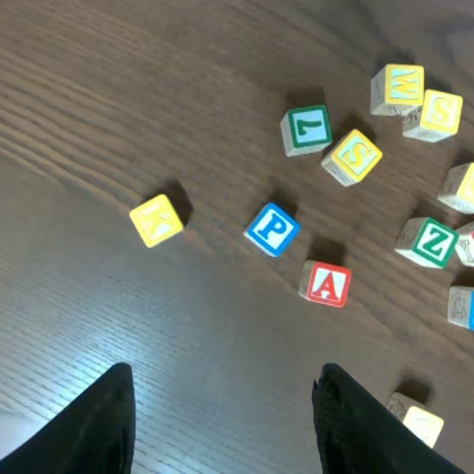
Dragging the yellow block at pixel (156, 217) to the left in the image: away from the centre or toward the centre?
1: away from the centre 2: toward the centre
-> 1: away from the centre
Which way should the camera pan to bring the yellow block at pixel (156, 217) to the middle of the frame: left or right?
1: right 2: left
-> 2: left
